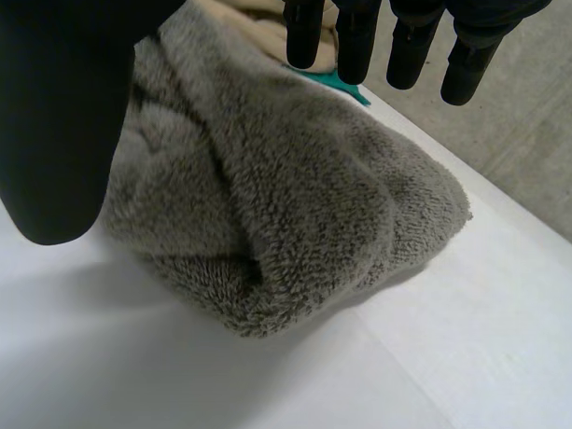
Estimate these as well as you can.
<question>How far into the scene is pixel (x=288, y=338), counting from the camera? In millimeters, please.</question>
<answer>The camera is 167 mm from pixel (x=288, y=338).</answer>
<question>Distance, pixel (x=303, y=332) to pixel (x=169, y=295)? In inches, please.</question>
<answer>Approximately 2.5 in.</answer>
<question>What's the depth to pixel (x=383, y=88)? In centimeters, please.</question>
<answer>74.1 cm, roughly.</answer>
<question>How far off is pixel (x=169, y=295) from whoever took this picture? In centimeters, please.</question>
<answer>Looks like 15.9 cm.</answer>
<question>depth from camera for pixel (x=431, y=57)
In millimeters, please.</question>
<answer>The camera is 679 mm from pixel (x=431, y=57).</answer>
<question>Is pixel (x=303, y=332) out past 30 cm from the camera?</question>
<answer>no</answer>
